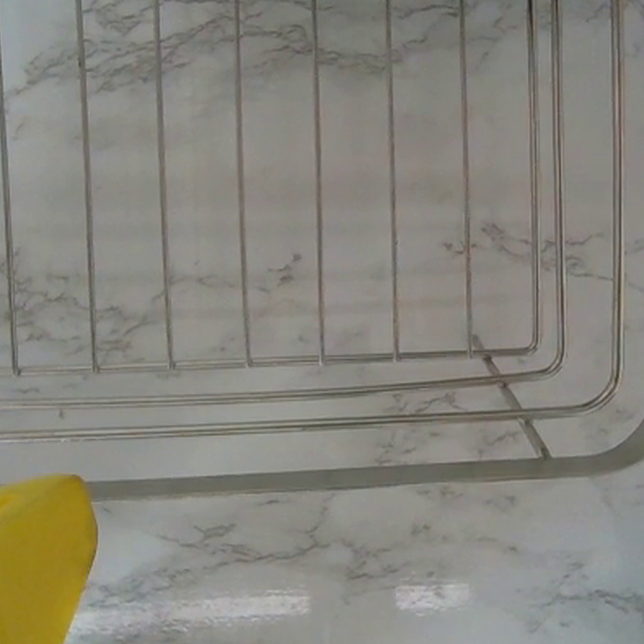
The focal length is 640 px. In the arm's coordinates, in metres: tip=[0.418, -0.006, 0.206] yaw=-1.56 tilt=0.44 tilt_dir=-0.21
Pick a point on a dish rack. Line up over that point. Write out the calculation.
Dish rack: at (302, 388)
Spot straight below the gripper: (367, 344)
Gap right in the image ≈ -0.029 m
Gap up in the image ≈ -0.019 m
Image right, in the arm's axes = (cos(yaw), sin(yaw)) = (cos(-1.56), sin(-1.56)) = (0.011, -1.000)
Image up, in the arm's axes = (-sin(yaw), cos(yaw)) = (1.000, 0.011)
Move = gap right × image right + gap up × image up = -0.029 × (0.011, -1.000) + (-0.019) × (1.000, 0.011) = (-0.019, 0.029) m
New position = tip + move = (0.418, -0.006) + (-0.019, 0.029) = (0.399, 0.023) m
Length of the move = √((-0.019)² + 0.029²) = 0.035 m
Lined up already (within 0.02 m)? 0.035 ≥ 0.02, so no
